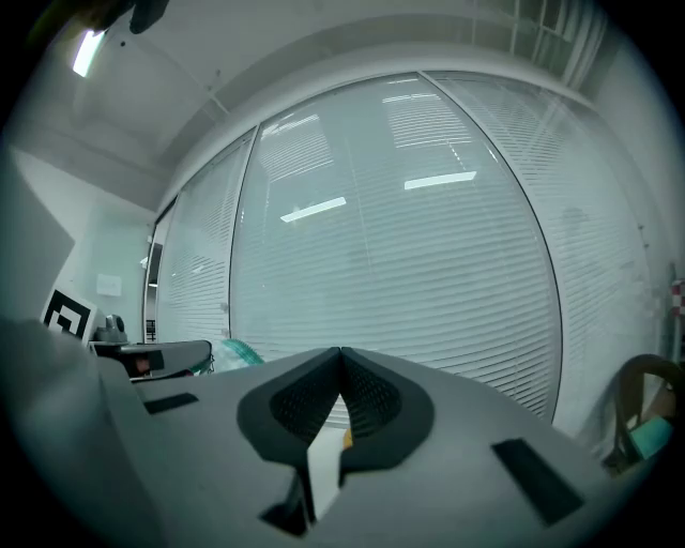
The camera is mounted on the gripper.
Prompt: From where the camera sits, does the surface at column 290, row 299 lie nearer than the surface at column 368, row 344? Reply YES or NO.
Response: NO

Prompt: From where the camera sits, does the surface at column 385, row 180 lie nearer than the surface at column 240, row 274? Reply YES or NO.
Response: YES

Prompt: From where the camera sits, does the surface at column 383, row 145 lie nearer than the surface at column 478, row 310? Reply YES or NO.
Response: NO

Prompt: Along the viewing direction, how far away is the surface at column 365, row 333? Give it in meters. Answer in a sentence.
Response: In this image, the depth of the surface at column 365, row 333 is roughly 0.398 m.

Prompt: Give me the direct distance from the surface at column 365, row 333 to the surface at column 240, row 274. Give it in meters. Answer in a sentence.
Response: The distance separating the surface at column 365, row 333 and the surface at column 240, row 274 is roughly 0.515 m.

Prompt: In three-dimensional space, how far apart are the surface at column 368, row 344 and the surface at column 478, row 310? Give it in meters. Answer in a sentence.
Response: The straight-line distance between the surface at column 368, row 344 and the surface at column 478, row 310 is 0.290 m.

